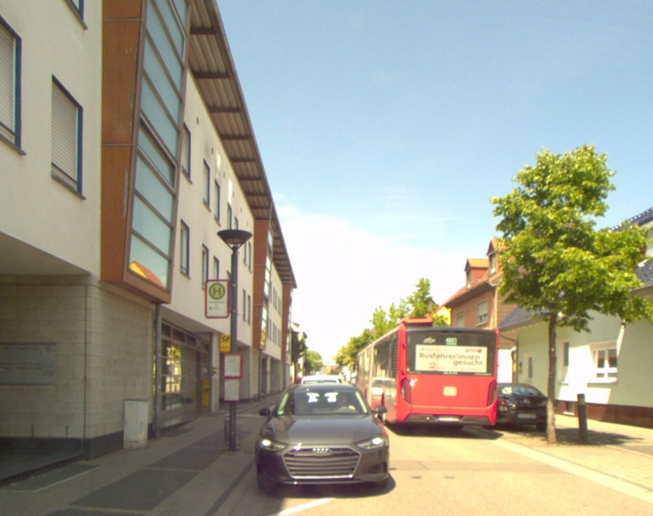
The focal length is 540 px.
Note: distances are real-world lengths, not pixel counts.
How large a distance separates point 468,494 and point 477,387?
18.8ft

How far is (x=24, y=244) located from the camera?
7163mm

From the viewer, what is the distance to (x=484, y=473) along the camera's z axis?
8.67m

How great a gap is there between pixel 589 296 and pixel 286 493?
8.31 meters

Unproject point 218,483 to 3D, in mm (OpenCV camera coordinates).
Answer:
(-1706, 3471, 7697)

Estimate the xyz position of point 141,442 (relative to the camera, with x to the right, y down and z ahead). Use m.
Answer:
(-3.71, 3.62, 9.99)

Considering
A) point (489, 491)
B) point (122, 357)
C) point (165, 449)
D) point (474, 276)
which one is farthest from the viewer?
point (474, 276)

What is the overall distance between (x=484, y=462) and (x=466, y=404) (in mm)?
2577

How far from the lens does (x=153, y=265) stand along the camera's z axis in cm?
1208

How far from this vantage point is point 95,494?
261 inches

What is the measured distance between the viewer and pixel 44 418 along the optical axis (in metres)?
8.51

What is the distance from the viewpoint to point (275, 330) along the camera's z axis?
4191cm

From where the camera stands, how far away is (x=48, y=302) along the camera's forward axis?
8945 mm

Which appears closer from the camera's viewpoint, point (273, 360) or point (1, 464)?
point (1, 464)

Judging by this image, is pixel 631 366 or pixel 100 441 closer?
pixel 100 441

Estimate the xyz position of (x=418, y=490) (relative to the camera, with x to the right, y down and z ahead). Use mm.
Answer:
(1313, 3308, 7171)

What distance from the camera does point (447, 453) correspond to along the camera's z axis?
10.9 metres

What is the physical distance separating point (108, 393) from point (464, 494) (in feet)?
21.2

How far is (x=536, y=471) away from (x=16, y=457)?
907 centimetres

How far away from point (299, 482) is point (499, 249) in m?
9.09

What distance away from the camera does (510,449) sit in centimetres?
1213

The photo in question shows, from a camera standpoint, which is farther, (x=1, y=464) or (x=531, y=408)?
(x=531, y=408)

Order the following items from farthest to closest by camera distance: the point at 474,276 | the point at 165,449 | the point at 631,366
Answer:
the point at 474,276
the point at 631,366
the point at 165,449
